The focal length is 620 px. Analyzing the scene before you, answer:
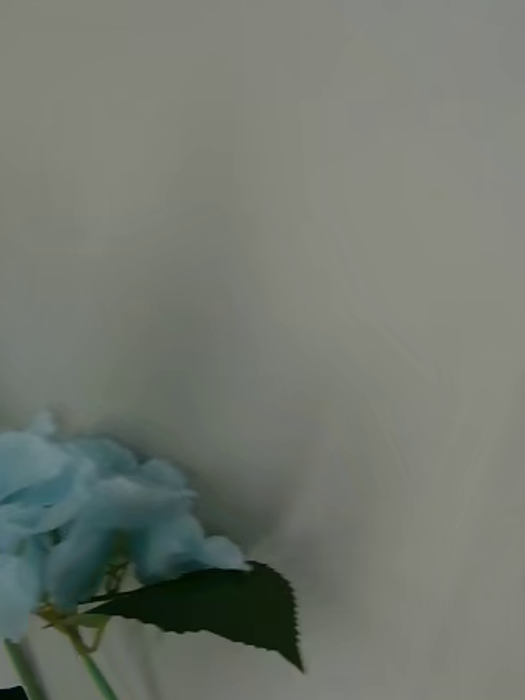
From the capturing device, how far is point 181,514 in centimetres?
21.2

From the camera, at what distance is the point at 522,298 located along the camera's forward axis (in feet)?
0.72

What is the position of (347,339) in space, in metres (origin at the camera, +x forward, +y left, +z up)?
(0.239, -0.033, 0.004)

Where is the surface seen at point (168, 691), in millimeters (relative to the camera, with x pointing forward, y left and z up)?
(284, 45, -164)

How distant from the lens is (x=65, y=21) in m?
0.25

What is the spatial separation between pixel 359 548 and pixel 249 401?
7.6 cm

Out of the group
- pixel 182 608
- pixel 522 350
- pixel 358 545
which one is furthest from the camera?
pixel 358 545

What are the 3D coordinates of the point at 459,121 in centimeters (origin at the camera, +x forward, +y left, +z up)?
(21.8, -6.9, 8.0)

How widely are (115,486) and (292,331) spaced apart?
0.09m

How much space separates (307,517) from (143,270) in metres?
0.12

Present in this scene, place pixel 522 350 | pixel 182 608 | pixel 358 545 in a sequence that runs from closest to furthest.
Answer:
pixel 182 608 → pixel 522 350 → pixel 358 545

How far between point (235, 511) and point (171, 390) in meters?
0.06

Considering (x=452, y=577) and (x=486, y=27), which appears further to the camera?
(x=452, y=577)

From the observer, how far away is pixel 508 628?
0.23m

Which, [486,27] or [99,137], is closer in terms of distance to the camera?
[486,27]

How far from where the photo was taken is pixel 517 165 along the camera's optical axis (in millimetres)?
215

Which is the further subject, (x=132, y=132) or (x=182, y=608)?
(x=132, y=132)

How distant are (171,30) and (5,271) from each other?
0.12 metres

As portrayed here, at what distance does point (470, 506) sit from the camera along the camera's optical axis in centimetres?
23.3

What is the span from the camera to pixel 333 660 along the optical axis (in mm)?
258

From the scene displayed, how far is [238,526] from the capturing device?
10.31 inches

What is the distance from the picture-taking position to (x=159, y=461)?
264 mm

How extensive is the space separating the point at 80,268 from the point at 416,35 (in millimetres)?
157
